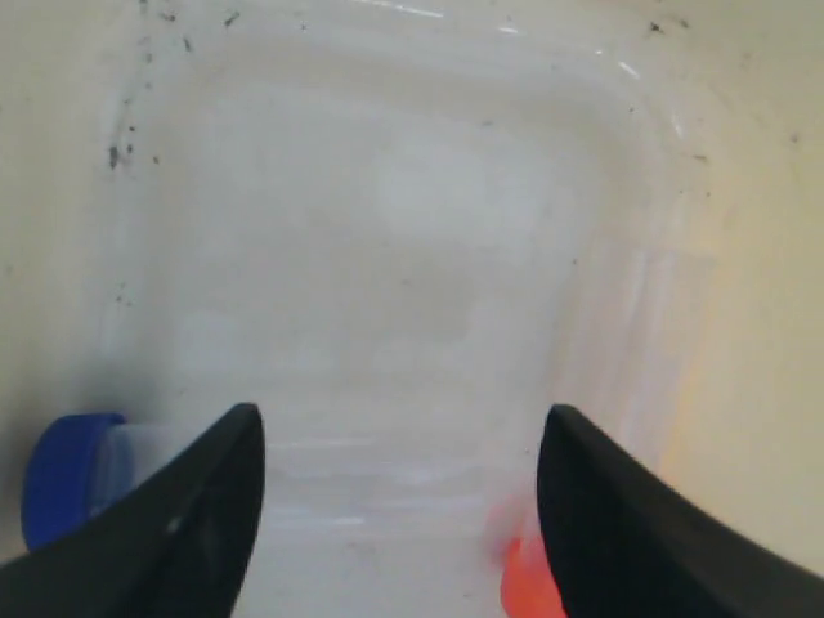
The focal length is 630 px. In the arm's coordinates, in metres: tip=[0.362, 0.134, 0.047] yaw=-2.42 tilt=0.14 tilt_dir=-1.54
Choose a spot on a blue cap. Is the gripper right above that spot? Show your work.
Blue cap: pixel (61, 464)
Where the gripper would land: (390, 363)
Gap right in the image ≈ -0.071 m
Gap up in the image ≈ -0.013 m
Image right, in the arm's axes = (cos(yaw), sin(yaw)) = (cos(-2.42), sin(-2.42)) = (-0.751, -0.661)
Image up, in the arm's axes = (-sin(yaw), cos(yaw)) = (0.661, -0.751)
Move = gap right × image right + gap up × image up = -0.071 × (-0.751, -0.661) + (-0.013) × (0.661, -0.751) = (0.045, 0.057) m
New position = tip + move = (0.362, 0.134) + (0.045, 0.057) = (0.407, 0.191) m
Length of the move = √(0.045² + 0.057²) = 0.073 m
Lined up (within 0.02 m)? 0.073 ≥ 0.02, so no
